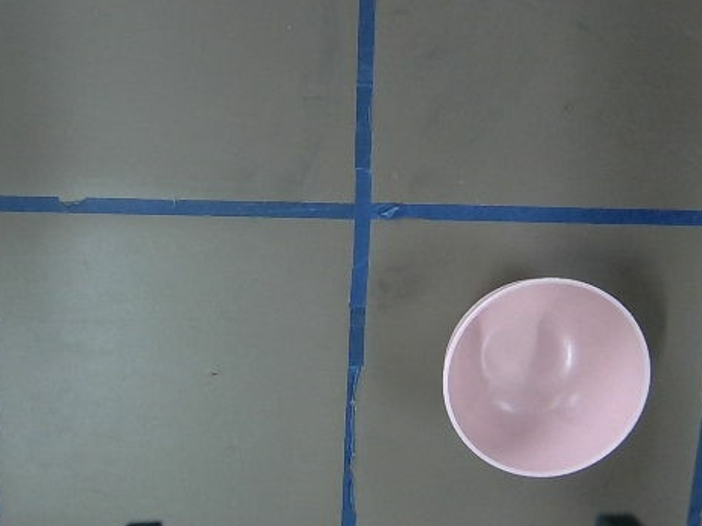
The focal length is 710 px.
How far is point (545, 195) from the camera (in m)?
0.440
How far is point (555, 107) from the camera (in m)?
0.430
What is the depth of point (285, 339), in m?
0.456
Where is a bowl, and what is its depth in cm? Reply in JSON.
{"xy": [548, 365], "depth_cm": 45.8}
